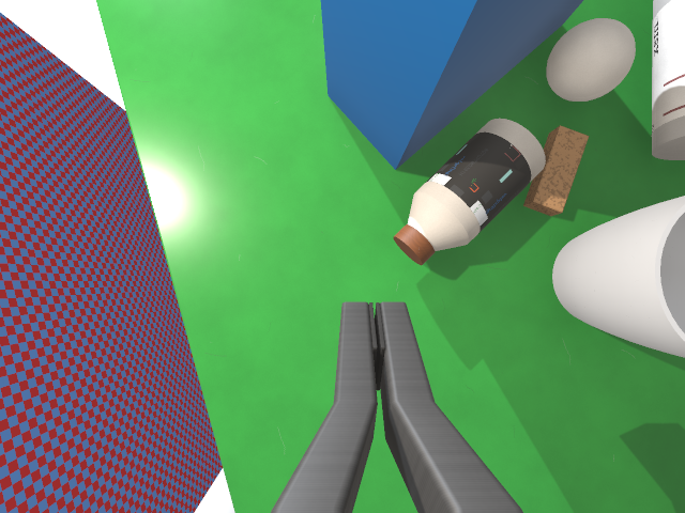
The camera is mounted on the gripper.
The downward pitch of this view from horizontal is 86 deg.
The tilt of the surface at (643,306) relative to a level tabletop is 89 deg.
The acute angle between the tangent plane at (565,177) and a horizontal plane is 0 deg.
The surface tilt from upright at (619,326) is 5 deg.
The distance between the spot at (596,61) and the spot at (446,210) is 6 inches.
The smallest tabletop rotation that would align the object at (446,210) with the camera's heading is 45 deg.
